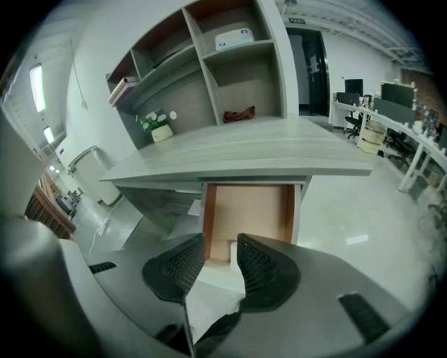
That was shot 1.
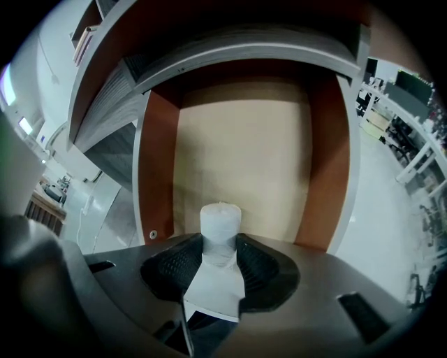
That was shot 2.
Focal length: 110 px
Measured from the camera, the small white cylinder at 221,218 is 3.8 inches away.
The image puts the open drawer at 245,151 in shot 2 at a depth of 4.2 inches.
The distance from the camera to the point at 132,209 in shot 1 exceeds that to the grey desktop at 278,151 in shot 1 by 20.3 inches.
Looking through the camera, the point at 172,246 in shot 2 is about 2.7 inches away.
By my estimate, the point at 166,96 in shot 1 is 17.6 inches from the camera.
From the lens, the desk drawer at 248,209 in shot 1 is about 8.7 inches away.
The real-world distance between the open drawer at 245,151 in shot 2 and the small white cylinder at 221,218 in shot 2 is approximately 2.8 inches.
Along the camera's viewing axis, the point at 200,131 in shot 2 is 4.7 inches out.
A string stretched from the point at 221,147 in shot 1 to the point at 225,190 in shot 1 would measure 4.0 inches.
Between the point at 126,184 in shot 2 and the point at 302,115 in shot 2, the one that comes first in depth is the point at 302,115 in shot 2.
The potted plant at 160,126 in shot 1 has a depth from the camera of 19.7 inches.
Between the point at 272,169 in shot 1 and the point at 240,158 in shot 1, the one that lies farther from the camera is the point at 240,158 in shot 1.
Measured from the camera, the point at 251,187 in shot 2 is 4.3 inches away.
